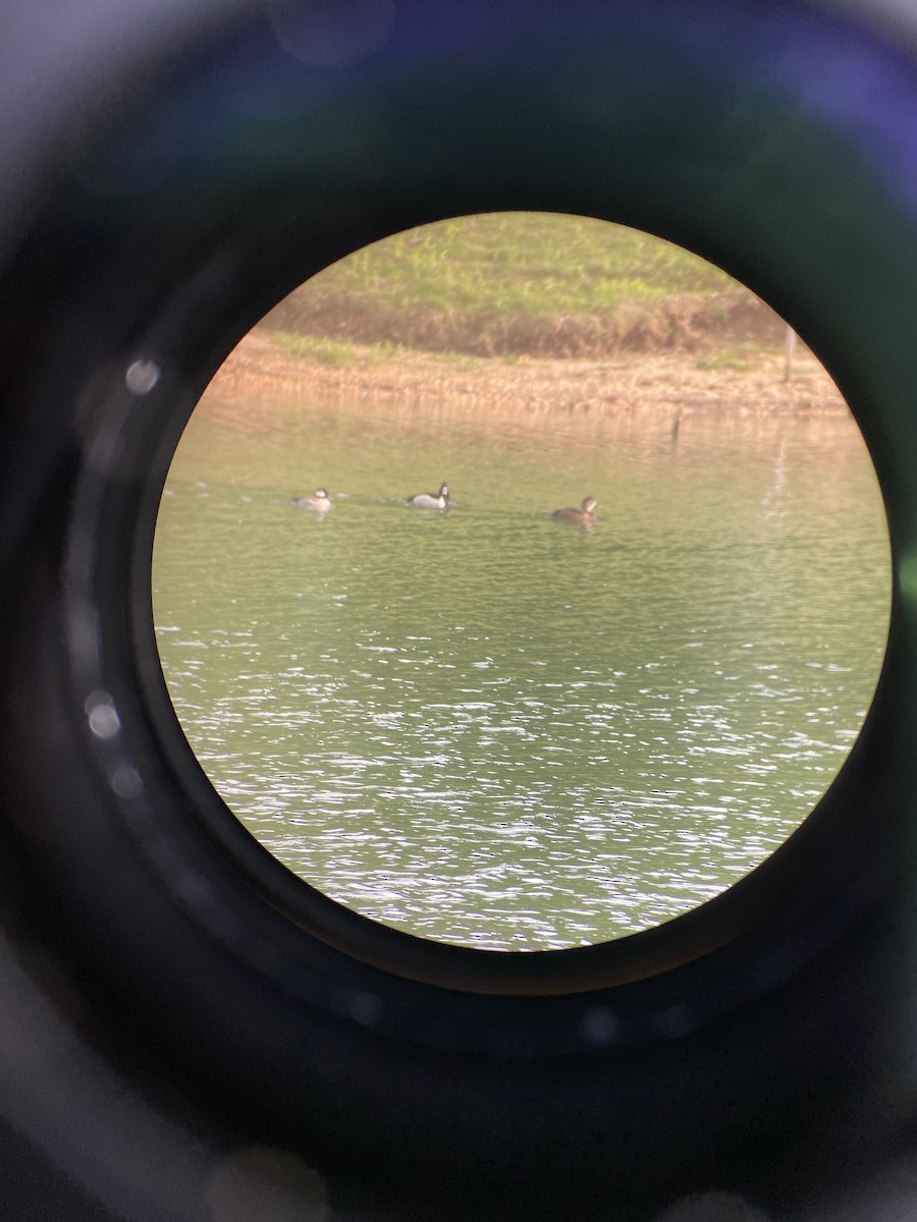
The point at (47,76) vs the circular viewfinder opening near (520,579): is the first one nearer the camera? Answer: Yes.
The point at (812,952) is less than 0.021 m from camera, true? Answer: No.
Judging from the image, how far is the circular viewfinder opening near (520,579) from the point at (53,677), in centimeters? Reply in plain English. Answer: The distance from the circular viewfinder opening near (520,579) to the point at (53,677) is 2.6 cm.
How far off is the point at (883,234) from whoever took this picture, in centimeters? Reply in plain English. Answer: The point at (883,234) appears at a camera distance of 3.9 cm.
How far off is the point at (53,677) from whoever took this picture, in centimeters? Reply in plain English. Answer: In camera coordinates, the point at (53,677) has a depth of 3.9 cm.
